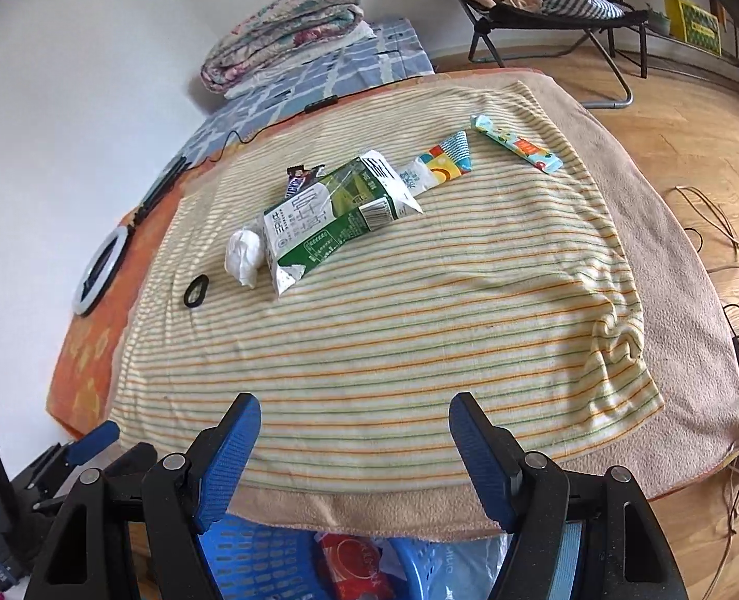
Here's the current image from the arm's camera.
- Camera distance of the surface at [100, 389]? No need to be exact.
- Around 345 mm
- Identify the one closer to the camera: the surface at [372, 378] or the surface at [326, 297].
- The surface at [372, 378]
- Distance between the surface at [100, 389] and the surface at [187, 370] please
No need to be exact.
- Around 257 mm
